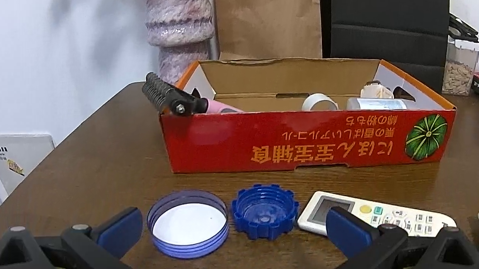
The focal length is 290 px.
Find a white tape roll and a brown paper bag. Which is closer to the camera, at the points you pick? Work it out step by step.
White tape roll: pixel (314, 99), depth ≈ 35.9 cm
Brown paper bag: pixel (267, 0), depth ≈ 48.9 cm
Depths: 35.9 < 48.9
Answer: white tape roll
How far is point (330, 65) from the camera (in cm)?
45.5
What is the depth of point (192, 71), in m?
0.415
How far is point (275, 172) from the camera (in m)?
0.296
